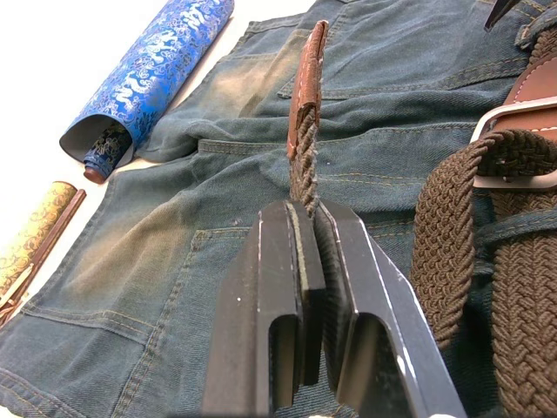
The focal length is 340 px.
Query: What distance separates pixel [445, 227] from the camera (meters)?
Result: About 0.120 m.
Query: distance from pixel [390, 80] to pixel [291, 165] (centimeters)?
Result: About 18.9 cm.
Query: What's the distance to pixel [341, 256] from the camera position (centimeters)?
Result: About 6.7 cm.
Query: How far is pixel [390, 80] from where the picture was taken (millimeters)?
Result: About 256 mm.
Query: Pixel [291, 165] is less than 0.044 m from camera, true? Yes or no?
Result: No.
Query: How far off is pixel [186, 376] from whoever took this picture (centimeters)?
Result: About 19.4 cm.
